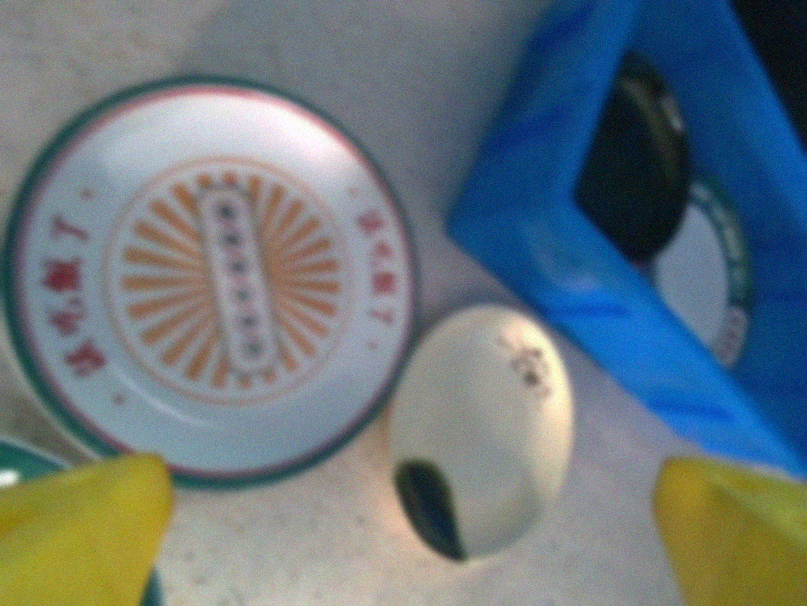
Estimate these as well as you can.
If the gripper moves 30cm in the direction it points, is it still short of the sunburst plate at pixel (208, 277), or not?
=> nope
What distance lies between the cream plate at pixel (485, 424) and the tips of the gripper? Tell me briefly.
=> 23.1cm.
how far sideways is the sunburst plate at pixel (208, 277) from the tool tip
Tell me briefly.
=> About 9.0cm left.
